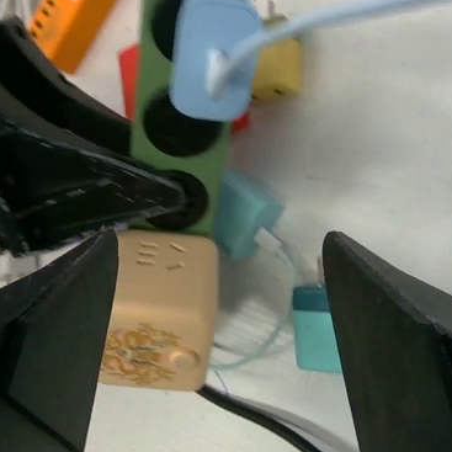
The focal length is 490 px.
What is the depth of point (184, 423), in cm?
32.8
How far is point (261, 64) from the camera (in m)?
0.292
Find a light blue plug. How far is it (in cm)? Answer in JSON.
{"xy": [218, 16], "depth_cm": 15.8}
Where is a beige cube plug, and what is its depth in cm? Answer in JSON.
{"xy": [160, 330], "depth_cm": 21.1}
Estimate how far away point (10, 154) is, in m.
0.216
